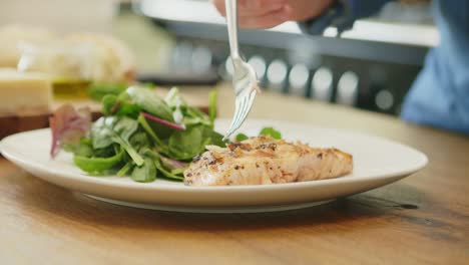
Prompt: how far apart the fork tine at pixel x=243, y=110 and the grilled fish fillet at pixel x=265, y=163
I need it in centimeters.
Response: From the fork tine at pixel x=243, y=110 to the grilled fish fillet at pixel x=265, y=163 it is 6.4 centimetres.

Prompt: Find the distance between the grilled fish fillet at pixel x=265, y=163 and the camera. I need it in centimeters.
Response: The camera is separated from the grilled fish fillet at pixel x=265, y=163 by 74.0 centimetres.

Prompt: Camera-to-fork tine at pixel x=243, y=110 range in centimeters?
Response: Seen from the camera, the fork tine at pixel x=243, y=110 lies at a depth of 79.2 centimetres.

